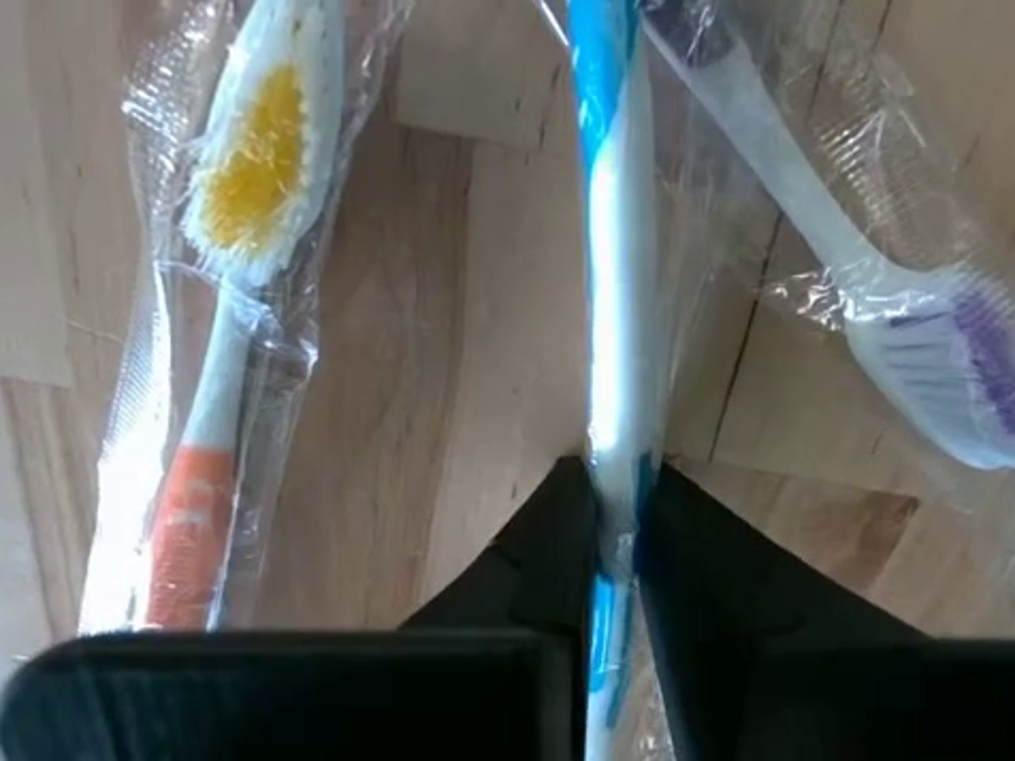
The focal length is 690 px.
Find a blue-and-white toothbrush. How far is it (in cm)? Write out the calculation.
Pixel: (627, 374)
Edge pixels: (590, 377), (665, 375)
Span in pixels = sqrt((665 - 590)**2 + (377 - 375)**2) = 75 px
True span ~ 1.0 cm
Distance = focal length * true span / span in pixels = 690 * 1.0 / 75 = 9.2 cm
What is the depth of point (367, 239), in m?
0.09
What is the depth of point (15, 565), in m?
0.12
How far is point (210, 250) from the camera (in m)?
0.08
